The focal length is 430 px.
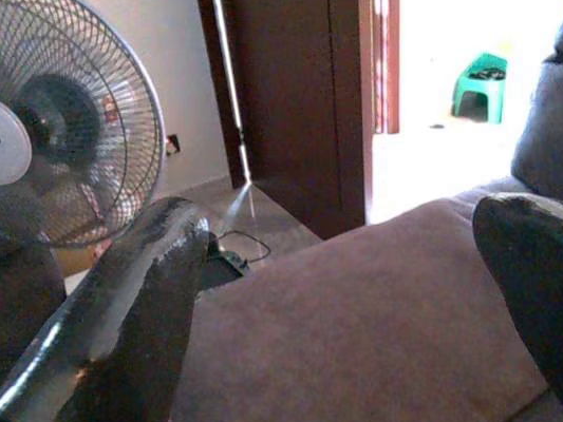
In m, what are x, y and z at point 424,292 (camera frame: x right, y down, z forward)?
(0.155, 0.089, 0.455)

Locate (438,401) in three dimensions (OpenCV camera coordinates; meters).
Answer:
(0.147, 0.178, 0.389)

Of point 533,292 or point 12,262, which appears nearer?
point 533,292

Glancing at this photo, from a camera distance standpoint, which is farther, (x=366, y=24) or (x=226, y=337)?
(x=366, y=24)

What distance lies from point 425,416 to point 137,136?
0.451m

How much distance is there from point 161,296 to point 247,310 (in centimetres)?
38.0

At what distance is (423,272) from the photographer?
478 mm

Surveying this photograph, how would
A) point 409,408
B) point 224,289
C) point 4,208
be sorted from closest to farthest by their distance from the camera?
point 409,408
point 224,289
point 4,208

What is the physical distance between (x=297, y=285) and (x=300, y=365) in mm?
100

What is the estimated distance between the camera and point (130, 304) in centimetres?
6.4

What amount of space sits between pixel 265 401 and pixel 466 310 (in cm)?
23.4

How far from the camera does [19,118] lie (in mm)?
498

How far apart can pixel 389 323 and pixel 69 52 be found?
488 mm

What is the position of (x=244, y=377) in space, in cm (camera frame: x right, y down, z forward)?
(-3.2, 14.8, 38.0)

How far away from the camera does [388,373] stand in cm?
39.0

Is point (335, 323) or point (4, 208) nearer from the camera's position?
point (335, 323)

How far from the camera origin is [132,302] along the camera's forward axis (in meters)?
0.065

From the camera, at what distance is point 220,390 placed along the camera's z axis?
1.237 feet

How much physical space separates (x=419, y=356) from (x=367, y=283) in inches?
3.65

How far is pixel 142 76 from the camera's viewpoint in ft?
1.689

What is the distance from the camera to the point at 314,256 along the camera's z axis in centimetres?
52.0

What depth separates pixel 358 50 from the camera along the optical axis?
3.445 ft

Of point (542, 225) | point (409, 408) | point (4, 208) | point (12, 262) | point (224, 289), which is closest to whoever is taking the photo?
point (542, 225)
